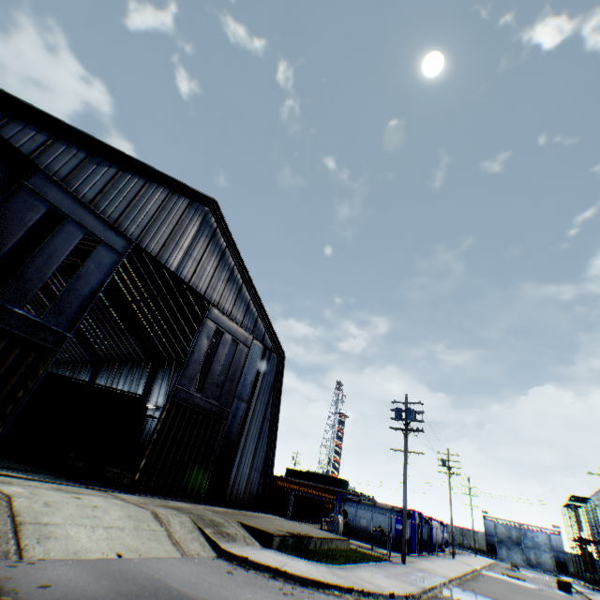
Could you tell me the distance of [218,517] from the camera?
1333 centimetres

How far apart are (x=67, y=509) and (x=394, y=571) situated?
46.2 feet

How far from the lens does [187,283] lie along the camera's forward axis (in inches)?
707

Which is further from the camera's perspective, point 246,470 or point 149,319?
point 149,319

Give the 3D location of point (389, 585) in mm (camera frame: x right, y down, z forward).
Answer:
(3259, 10393, 10922)

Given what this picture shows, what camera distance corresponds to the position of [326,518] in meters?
22.5

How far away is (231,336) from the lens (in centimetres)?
2034

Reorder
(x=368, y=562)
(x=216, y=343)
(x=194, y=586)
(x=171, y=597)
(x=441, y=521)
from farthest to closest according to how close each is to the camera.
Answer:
(x=441, y=521) → (x=216, y=343) → (x=368, y=562) → (x=194, y=586) → (x=171, y=597)

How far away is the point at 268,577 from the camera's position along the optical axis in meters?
9.03

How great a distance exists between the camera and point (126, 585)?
242 inches

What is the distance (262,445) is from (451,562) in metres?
18.5

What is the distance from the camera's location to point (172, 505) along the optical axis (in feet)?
43.6

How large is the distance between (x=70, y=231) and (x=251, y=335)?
12.4m

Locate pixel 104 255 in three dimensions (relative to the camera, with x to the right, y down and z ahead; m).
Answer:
(-9.21, -2.10, 14.13)

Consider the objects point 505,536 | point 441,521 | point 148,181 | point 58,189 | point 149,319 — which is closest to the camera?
point 58,189

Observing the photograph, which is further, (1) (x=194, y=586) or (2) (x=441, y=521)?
(2) (x=441, y=521)

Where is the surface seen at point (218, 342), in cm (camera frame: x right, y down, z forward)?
(-529, 278, 1956)

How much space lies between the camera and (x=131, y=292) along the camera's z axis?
2998 cm

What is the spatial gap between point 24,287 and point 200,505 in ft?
43.3

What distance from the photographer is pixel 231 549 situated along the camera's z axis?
34.0 feet

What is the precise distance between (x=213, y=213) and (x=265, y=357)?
11.3m

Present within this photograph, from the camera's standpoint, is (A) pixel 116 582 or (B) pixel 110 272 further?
(B) pixel 110 272

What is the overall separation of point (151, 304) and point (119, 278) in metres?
4.16
